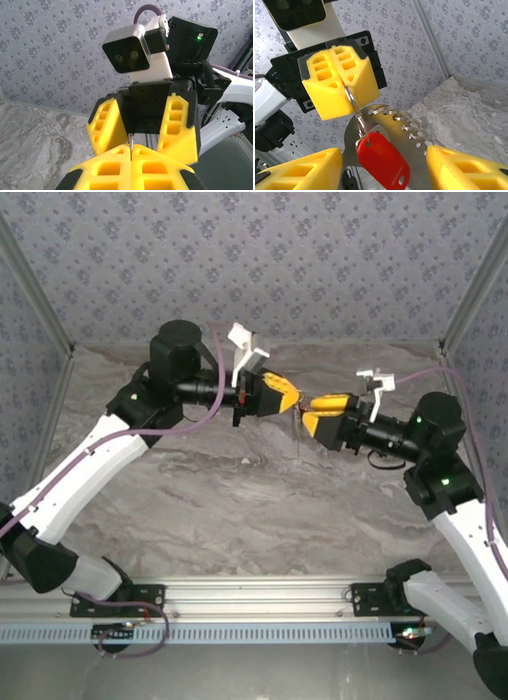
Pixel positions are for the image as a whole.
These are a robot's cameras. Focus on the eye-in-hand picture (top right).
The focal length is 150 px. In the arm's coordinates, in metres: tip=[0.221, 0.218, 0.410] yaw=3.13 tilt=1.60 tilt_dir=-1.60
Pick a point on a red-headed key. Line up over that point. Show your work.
Red-headed key: pixel (383, 160)
Where the gripper would land: (383, 153)
Offset right in the picture ≈ -0.001 m
Offset up in the picture ≈ -0.002 m
Picture right, in the arm's axes = (cos(yaw), sin(yaw)) = (cos(3.13), sin(3.13)) = (-1.000, 0.012)
Picture up, in the arm's axes = (-sin(yaw), cos(yaw)) = (-0.012, -1.000)
Move = offset right * picture right + offset up * picture up = -0.001 * (-1.000, 0.012) + (-0.002) * (-0.012, -1.000) = (0.001, 0.002) m
New position = tip + move = (0.221, 0.218) + (0.001, 0.002) = (0.222, 0.220) m
Length of the move = sqrt(0.001^2 + 0.002^2) = 0.002 m
Lined up to begin with (within 0.02 m)? 0.002 < 0.02, so yes
